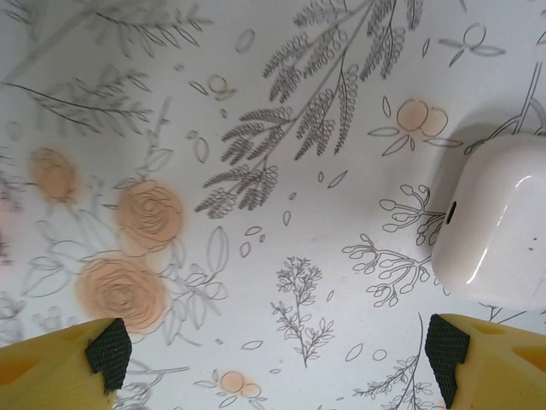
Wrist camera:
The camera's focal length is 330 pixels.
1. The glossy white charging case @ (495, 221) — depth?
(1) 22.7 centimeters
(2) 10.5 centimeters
2
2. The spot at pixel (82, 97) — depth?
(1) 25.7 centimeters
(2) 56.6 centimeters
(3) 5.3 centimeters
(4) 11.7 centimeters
4
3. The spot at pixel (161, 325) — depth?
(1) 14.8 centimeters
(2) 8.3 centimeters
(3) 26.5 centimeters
1
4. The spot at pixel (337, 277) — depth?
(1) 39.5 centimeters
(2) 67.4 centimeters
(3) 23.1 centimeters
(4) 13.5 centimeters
4
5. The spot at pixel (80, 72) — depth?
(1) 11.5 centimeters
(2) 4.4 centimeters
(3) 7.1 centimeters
1
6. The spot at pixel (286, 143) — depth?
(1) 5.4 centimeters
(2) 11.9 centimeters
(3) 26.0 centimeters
2
